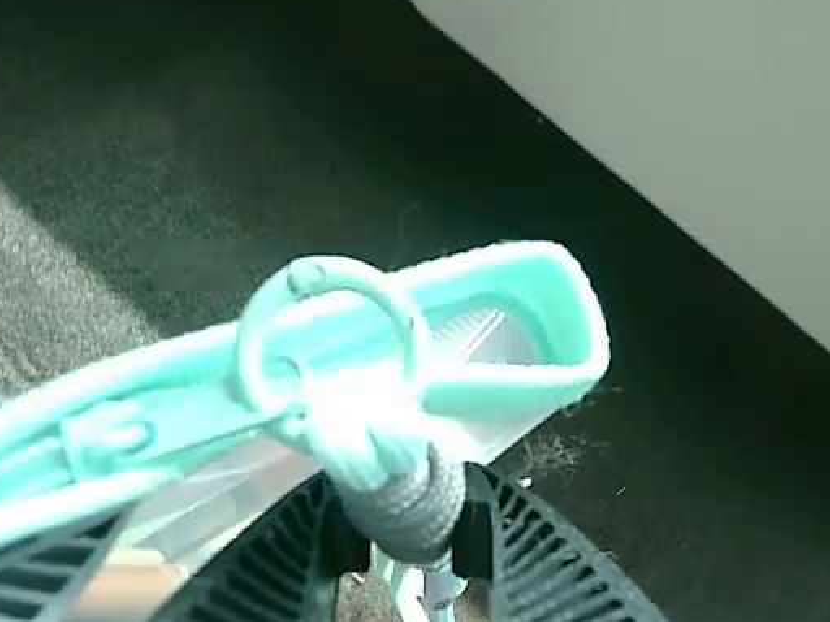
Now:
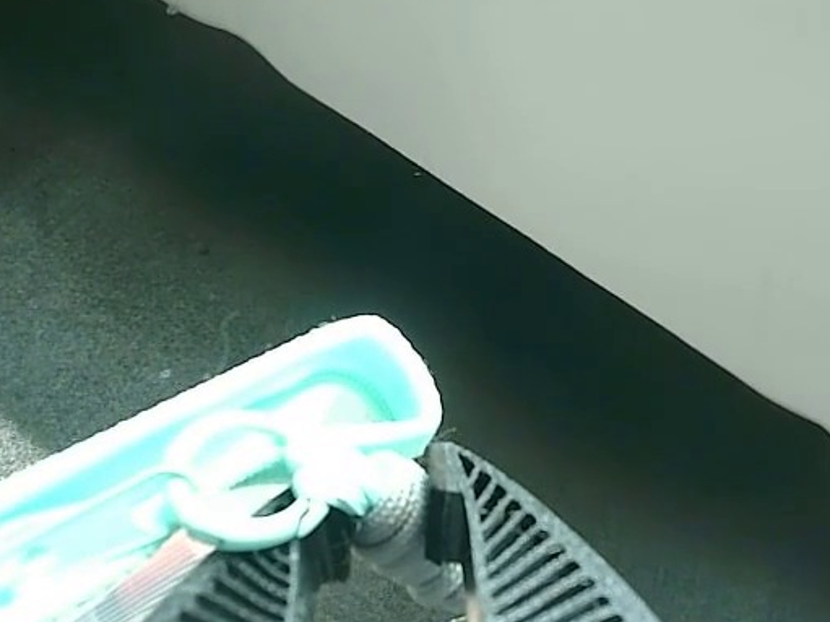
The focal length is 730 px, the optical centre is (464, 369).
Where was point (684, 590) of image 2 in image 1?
out of view
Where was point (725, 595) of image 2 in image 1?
out of view
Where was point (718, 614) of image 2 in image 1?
out of view
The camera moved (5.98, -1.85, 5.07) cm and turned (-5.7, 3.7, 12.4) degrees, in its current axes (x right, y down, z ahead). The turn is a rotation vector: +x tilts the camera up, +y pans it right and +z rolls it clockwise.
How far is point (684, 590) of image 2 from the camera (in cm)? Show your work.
Match in image 1: out of view, so can't triangulate
Estimated depth ≈ 29.7 cm
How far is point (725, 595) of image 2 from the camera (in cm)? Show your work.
Match in image 1: out of view, so can't triangulate
Estimated depth ≈ 30.0 cm
